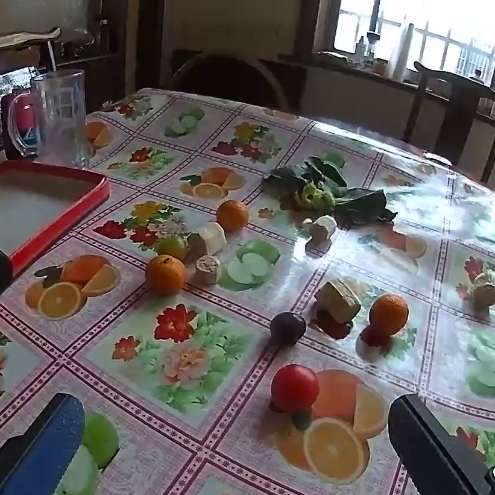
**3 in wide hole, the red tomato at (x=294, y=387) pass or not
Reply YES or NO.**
YES.

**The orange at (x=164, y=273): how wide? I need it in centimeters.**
Roughly 3.5 cm.

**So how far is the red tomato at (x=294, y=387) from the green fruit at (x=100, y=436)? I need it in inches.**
Roughly 5.0 in.

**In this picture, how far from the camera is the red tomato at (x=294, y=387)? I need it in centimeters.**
Roughly 22.9 cm.

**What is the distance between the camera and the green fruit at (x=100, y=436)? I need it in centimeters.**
Roughly 21.1 cm.

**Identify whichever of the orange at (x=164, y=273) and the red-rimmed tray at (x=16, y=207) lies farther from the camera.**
The red-rimmed tray.

